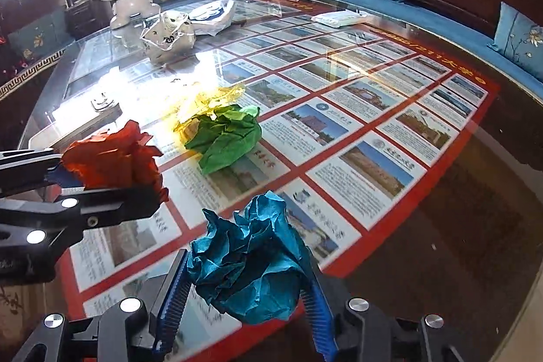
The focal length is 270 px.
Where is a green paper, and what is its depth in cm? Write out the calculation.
Pixel: (226, 137)
Edges: (192, 149), (257, 122)
Size in pixels = √((257 − 192)² + (149 − 122)²) = 70 px
Actual size ≈ 6.2 cm
Depth = focal length × actual size / size in pixels = 270 × 6.2 / 70 = 23.9 cm
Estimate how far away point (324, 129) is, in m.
0.26
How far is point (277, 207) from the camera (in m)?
0.11
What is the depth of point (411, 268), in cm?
15.5
